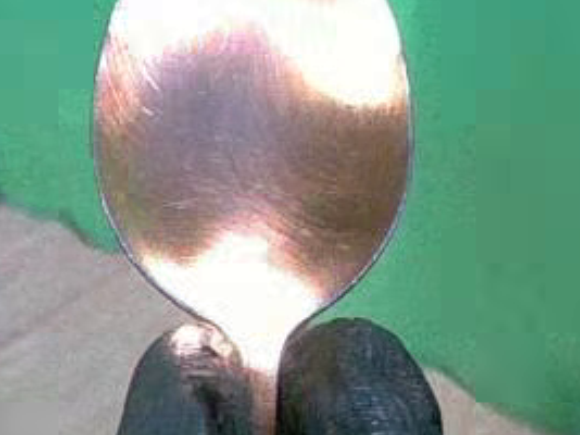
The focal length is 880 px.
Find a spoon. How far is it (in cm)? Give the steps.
Pixel: (253, 94)
Opposite edges: (96, 112), (389, 233)
Size in pixels = sqrt((389 - 96)^2 + (233 - 112)^2) = 317 px
True size ≈ 4.0 cm
Depth = focal length * true size / size in pixels = 880 * 4.0 / 317 = 11.1 cm
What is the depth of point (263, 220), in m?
0.11
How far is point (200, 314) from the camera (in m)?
0.11
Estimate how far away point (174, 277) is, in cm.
11.1
